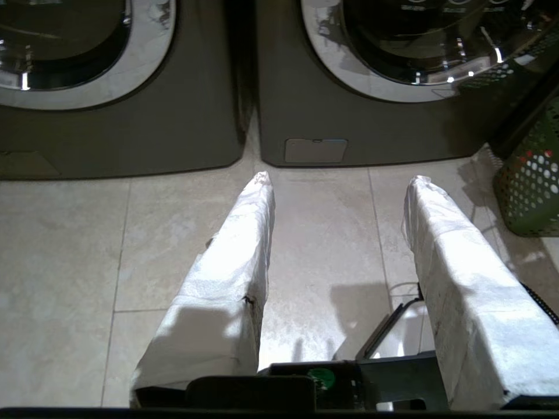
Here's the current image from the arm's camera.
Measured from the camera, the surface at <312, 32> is 68 cm away.
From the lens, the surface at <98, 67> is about 72 cm away.
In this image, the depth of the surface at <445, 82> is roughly 80 cm.
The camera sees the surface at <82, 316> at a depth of 93 cm.
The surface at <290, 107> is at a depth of 86 cm.
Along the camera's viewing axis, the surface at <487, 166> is 113 cm out.
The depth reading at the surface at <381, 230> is 104 cm.
